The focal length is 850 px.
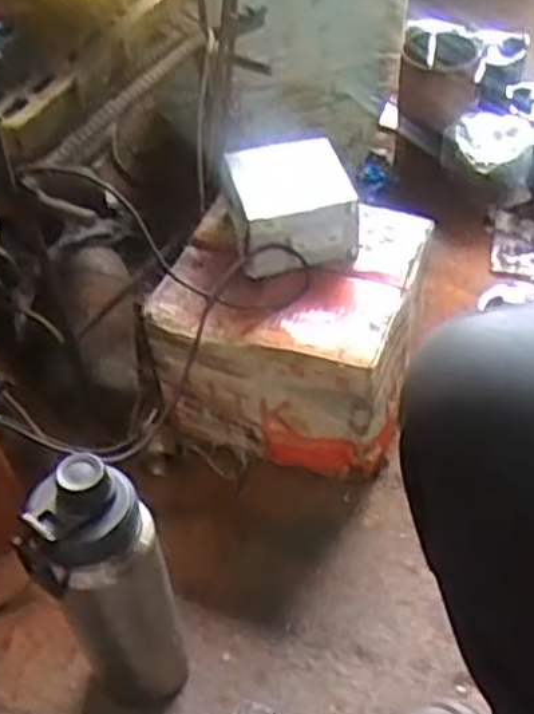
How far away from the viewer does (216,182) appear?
2.924 feet

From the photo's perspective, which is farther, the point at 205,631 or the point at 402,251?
the point at 402,251

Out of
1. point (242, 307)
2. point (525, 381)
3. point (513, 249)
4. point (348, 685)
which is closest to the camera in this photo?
point (525, 381)

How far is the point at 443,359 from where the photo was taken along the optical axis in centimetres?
37.3

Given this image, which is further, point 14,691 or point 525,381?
point 14,691

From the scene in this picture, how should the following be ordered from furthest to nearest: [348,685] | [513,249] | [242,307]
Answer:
[513,249] > [242,307] > [348,685]

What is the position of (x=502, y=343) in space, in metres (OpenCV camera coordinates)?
(0.103, -0.006, 0.366)

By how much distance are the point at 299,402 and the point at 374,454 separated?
9.7cm

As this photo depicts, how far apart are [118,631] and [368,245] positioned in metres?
0.44

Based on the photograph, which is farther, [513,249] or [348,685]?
[513,249]

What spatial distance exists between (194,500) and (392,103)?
68.7cm

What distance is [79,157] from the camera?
1.28 meters

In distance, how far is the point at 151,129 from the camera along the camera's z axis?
4.205 ft

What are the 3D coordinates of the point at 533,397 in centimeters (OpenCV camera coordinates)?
(11.4, 1.7, 35.6)

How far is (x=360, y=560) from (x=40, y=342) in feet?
1.21

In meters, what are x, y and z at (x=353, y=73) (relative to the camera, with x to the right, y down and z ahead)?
(0.113, -0.358, 1.123)

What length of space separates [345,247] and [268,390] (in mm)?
152

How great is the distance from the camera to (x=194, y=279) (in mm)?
836

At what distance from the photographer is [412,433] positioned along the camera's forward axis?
0.38 metres

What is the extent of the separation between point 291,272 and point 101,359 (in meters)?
0.21

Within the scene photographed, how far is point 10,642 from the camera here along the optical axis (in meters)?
0.75

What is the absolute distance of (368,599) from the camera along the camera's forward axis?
749 mm

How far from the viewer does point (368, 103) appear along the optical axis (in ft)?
3.85
